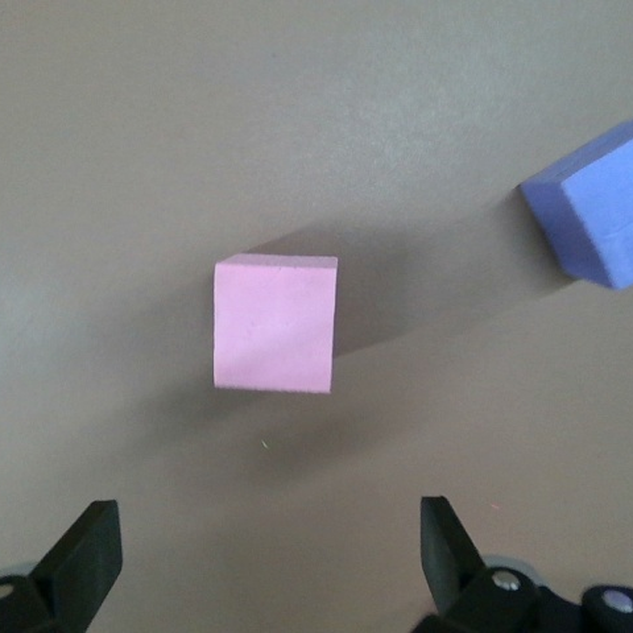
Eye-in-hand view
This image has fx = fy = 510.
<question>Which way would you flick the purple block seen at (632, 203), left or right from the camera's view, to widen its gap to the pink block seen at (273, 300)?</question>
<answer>right</answer>
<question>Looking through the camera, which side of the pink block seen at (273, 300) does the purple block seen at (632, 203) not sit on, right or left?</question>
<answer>left</answer>
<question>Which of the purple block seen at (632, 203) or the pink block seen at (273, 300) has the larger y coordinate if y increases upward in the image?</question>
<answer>the purple block</answer>
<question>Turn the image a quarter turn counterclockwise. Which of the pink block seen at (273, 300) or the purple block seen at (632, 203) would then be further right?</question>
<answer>the pink block</answer>
